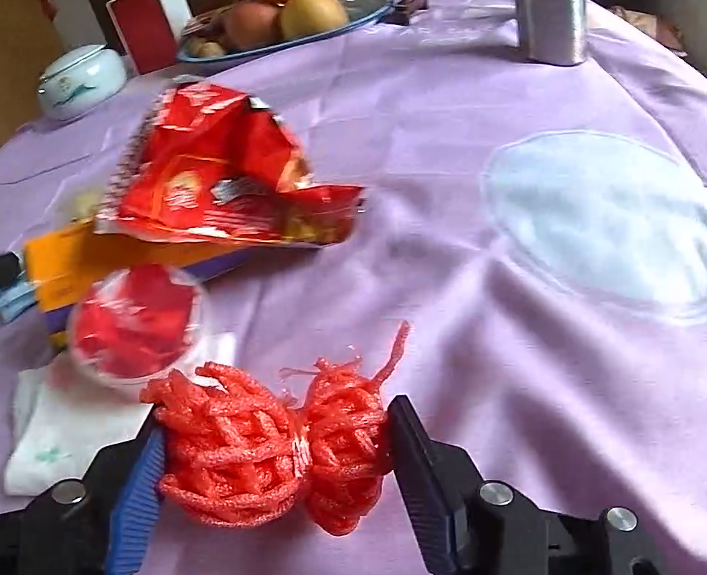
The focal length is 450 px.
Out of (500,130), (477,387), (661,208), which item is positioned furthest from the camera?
(500,130)

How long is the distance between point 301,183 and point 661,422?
16.8cm

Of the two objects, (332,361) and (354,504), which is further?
(332,361)

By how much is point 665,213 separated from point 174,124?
237 mm

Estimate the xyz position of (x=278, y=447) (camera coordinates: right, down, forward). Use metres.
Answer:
(-0.017, 0.038, 0.101)

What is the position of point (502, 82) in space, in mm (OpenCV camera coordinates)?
(127, -166, 331)

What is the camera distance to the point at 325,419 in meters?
0.111

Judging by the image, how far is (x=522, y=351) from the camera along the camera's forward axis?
15.5cm

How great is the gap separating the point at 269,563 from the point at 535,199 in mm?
201

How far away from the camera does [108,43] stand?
2.035 m

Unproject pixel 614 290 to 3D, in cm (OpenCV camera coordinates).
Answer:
(11.1, 0.1, 16.8)

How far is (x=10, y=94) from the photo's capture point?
167.3 cm

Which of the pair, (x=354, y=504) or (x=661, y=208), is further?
(x=661, y=208)

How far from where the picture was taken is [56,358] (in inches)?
6.80

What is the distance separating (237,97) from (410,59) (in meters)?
0.289

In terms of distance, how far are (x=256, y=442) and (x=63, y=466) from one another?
0.098 m

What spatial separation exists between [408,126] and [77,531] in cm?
29.1

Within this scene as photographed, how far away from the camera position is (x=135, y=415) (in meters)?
0.154

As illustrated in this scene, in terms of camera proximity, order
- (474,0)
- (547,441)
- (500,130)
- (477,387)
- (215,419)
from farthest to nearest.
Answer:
1. (474,0)
2. (500,130)
3. (477,387)
4. (547,441)
5. (215,419)

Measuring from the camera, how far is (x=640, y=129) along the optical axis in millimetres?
254

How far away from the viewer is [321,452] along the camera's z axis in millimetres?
107

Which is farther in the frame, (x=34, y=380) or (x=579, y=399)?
(x=34, y=380)

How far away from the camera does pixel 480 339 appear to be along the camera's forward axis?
163 mm
